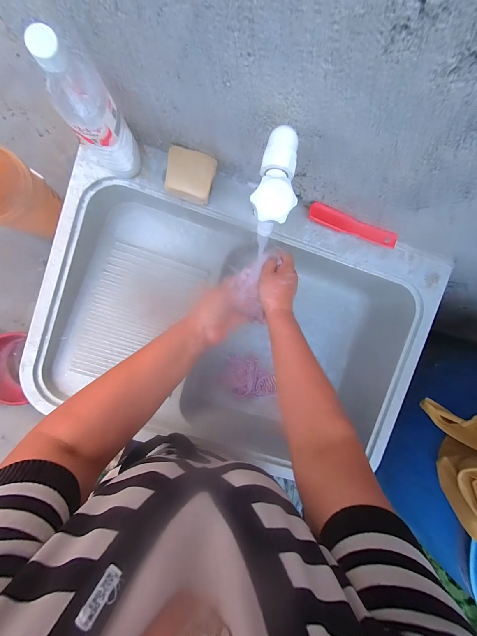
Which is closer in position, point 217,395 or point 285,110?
point 285,110

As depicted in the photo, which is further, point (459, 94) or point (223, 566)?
point (459, 94)

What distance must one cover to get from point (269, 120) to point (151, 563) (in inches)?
18.73

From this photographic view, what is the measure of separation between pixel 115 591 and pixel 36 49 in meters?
0.472

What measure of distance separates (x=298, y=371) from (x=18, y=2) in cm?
56.8

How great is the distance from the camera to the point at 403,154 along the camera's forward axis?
31.1 cm

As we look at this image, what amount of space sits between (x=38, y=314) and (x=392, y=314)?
0.795m

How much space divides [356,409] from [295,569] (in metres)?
0.538

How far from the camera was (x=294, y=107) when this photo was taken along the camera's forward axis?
0.293 meters

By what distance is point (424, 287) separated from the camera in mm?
560

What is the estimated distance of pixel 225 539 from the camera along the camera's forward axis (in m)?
0.211

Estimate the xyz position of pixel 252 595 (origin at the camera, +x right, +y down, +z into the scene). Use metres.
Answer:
(0.010, 0.201, 0.179)

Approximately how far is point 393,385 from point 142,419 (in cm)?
55.4

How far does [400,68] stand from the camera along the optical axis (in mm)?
218

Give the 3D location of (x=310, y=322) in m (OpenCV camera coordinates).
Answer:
(0.220, 0.013, 0.751)

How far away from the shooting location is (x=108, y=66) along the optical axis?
322 mm

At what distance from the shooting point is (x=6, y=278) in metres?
1.505

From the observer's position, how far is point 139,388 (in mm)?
334

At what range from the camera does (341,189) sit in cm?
42.7

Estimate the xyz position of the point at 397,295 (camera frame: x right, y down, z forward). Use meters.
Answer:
(0.394, -0.057, 0.612)

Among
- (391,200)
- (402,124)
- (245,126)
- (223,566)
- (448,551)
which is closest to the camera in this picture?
(223,566)

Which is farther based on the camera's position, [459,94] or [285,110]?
[285,110]

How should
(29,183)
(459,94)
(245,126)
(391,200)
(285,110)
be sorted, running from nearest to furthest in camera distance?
(459,94) → (285,110) → (245,126) → (391,200) → (29,183)
